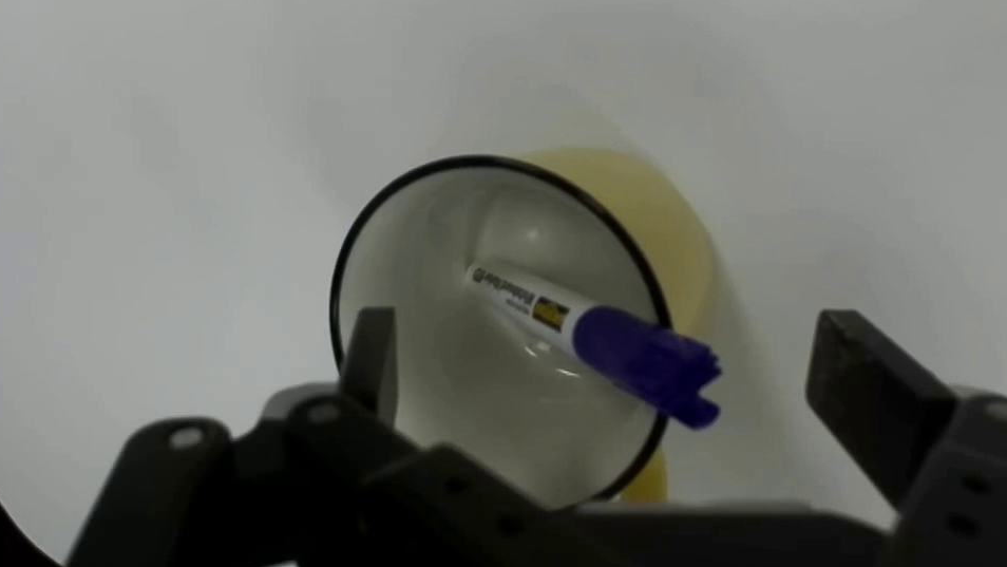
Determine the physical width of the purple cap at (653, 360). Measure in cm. 1.5
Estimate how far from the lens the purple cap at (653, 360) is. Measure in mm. 161
